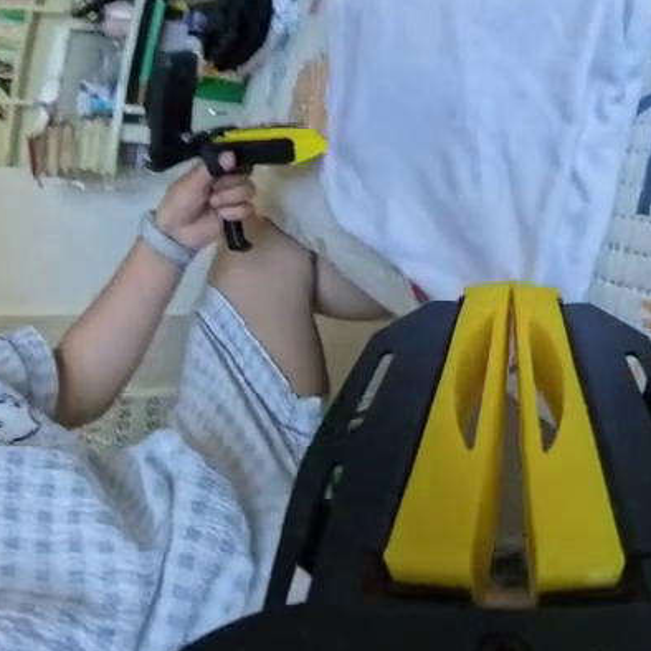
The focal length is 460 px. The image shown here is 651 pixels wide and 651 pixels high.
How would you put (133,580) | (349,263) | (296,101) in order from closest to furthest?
(133,580) < (349,263) < (296,101)

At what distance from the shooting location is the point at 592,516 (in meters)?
0.057

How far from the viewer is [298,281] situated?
645mm

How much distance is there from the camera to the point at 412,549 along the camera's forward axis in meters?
0.063

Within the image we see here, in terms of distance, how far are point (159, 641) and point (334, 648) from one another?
0.999 feet

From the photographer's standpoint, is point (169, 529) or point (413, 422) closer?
point (413, 422)

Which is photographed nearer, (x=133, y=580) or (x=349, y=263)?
(x=133, y=580)

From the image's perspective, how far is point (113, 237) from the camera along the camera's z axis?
2832 millimetres

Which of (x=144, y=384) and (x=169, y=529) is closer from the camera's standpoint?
(x=169, y=529)

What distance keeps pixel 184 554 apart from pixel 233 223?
313 mm

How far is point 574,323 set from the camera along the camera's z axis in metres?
0.091

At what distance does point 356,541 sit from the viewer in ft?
0.219

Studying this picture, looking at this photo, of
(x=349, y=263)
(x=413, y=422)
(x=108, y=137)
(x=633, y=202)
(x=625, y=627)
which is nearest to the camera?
(x=625, y=627)

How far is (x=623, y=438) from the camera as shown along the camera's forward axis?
64 mm

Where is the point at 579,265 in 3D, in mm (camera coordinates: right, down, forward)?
(100, -25, 165)

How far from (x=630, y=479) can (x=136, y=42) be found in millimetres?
2694

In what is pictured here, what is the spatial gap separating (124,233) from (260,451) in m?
2.752

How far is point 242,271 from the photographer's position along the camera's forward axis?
0.629 meters

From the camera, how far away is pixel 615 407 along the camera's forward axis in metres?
0.070

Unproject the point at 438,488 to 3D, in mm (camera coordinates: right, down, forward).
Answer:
(17, 26, 70)

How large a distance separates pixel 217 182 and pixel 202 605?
36.3 centimetres

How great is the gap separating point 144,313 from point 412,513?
0.500 meters

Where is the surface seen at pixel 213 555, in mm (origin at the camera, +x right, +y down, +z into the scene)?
(-87, 155, 309)
